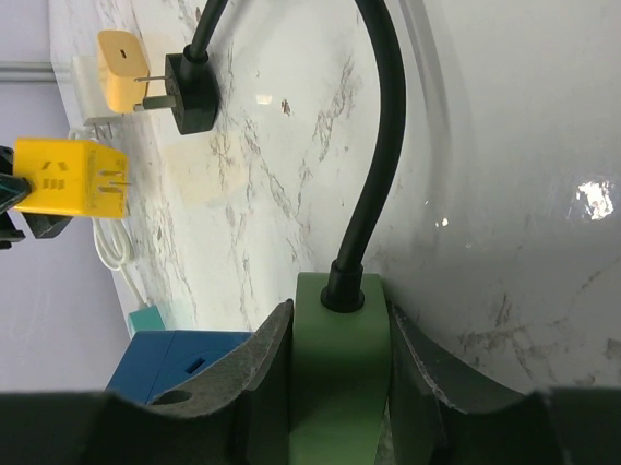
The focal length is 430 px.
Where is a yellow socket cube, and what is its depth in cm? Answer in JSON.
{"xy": [79, 177], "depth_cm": 34.1}
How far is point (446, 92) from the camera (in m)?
0.113
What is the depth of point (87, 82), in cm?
39.4
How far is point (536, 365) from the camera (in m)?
0.111
